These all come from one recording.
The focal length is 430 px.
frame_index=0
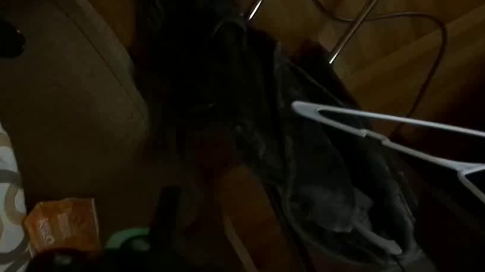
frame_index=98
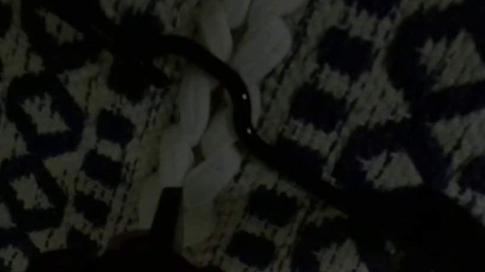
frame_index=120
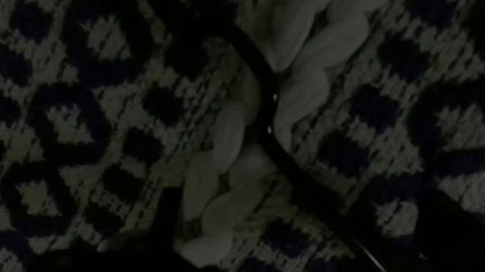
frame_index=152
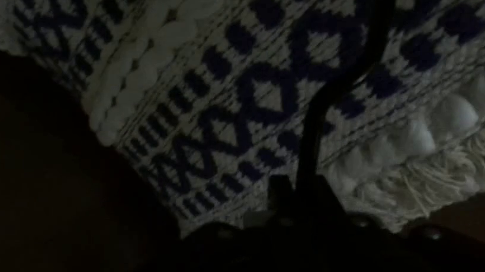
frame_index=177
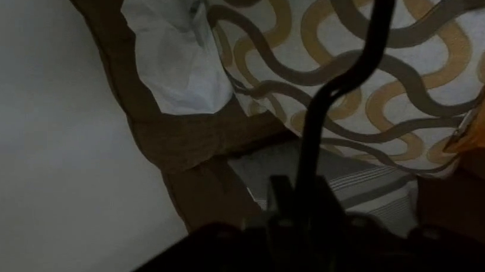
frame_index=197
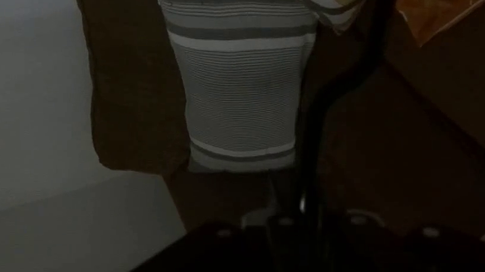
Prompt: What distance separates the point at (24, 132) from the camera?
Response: 1.358 meters

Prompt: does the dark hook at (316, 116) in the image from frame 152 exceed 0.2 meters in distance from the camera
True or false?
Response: False

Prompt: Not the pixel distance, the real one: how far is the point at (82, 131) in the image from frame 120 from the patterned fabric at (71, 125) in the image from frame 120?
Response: 0.006 meters

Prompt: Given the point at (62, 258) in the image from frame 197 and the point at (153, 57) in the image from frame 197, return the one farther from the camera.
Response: The point at (62, 258) in the image from frame 197

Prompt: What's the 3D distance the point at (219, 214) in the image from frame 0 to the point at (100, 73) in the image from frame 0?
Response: 0.547 meters

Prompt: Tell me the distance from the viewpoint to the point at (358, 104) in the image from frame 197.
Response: 0.822 meters

